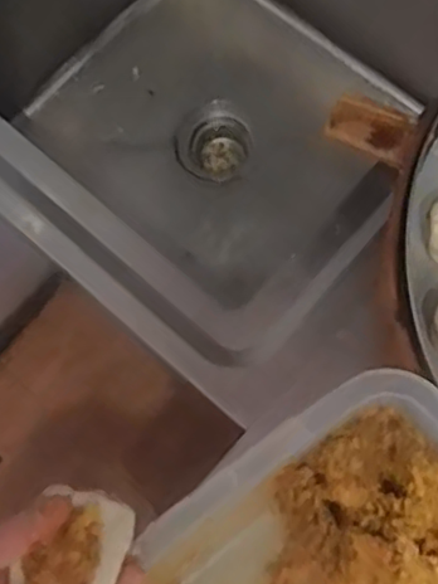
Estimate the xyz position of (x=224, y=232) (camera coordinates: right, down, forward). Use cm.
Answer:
(0.8, -7.6, 95.8)

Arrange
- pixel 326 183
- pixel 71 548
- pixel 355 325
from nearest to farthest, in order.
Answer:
pixel 71 548 → pixel 355 325 → pixel 326 183

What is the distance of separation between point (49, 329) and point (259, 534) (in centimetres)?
99.0

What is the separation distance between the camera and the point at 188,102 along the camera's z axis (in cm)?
106.4

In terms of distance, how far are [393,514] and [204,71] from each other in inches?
29.89

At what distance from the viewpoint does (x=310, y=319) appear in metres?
0.65

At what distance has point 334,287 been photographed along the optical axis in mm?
655

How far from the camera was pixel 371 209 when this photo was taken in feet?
2.19

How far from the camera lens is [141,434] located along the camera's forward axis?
1458 millimetres

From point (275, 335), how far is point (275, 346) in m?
0.01

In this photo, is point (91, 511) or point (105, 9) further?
point (105, 9)

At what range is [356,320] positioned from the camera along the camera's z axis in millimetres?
628

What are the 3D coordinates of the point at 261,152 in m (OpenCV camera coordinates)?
(0.055, -0.179, 0.968)

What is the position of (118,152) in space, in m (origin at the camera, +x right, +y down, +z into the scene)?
(-0.136, -0.190, 1.033)

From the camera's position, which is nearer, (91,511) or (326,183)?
(91,511)

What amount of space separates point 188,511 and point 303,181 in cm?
55.9

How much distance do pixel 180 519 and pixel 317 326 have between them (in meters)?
0.24

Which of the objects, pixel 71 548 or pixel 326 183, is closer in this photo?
pixel 71 548

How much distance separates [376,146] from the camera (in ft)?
2.00

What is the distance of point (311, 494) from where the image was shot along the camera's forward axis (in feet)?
1.60

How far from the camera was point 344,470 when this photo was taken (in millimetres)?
477

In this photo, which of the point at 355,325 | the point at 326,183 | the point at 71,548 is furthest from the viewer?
the point at 326,183

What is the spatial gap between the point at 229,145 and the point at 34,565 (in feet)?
2.32
